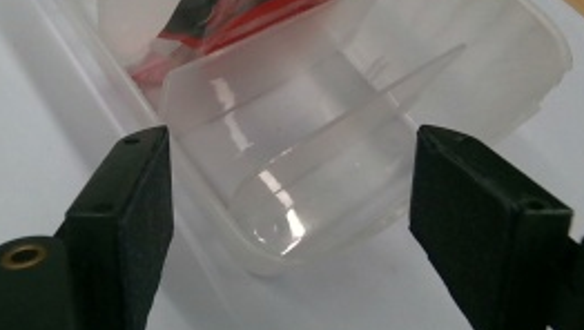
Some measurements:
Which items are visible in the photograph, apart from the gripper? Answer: Translucent plastic container, red and dark item, white surface
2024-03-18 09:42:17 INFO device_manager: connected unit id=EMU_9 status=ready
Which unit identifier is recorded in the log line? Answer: The recorded unit identifier is EMU_9.
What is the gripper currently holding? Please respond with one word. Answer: Nothing
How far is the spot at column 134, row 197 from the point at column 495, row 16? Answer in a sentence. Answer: From the spot at column 134, row 197 to the point at column 495, row 16 it is 19.0 cm.
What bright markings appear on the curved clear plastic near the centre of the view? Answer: Shiny white light reflections
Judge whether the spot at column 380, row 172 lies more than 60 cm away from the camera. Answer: no
